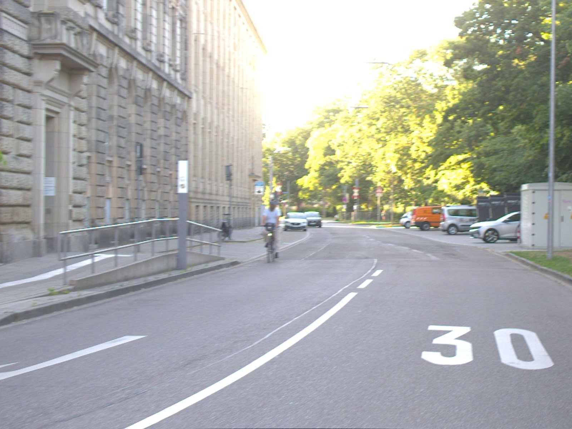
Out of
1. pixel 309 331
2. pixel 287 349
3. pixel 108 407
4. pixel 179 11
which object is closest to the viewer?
pixel 108 407

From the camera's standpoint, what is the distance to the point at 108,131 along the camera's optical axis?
126 feet

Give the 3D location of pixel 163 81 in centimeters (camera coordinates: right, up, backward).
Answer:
(-490, 527, -4895)

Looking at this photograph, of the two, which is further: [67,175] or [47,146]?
[67,175]

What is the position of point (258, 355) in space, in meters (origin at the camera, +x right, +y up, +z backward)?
(-0.27, -1.38, -12.14)

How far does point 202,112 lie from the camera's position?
60.2m

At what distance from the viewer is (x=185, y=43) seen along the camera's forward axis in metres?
55.5

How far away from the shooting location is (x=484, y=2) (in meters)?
50.4

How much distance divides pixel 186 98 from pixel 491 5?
15.9m

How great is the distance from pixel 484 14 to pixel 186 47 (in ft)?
48.6

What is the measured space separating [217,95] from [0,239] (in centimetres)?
4289

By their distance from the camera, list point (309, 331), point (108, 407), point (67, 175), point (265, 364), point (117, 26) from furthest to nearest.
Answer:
point (117, 26), point (67, 175), point (309, 331), point (265, 364), point (108, 407)

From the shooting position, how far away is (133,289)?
21278 mm

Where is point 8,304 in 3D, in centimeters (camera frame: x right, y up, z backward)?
(-394, -126, -1740)

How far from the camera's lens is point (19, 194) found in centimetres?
2461

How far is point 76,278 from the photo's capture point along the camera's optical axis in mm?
20298

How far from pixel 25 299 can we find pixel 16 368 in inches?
264

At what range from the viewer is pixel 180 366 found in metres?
11.3

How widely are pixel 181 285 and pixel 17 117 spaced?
15.6 ft

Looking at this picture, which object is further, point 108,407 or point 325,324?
point 325,324

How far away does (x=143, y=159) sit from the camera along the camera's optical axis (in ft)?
148

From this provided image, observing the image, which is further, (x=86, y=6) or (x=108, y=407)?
(x=86, y=6)

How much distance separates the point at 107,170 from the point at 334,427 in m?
30.6
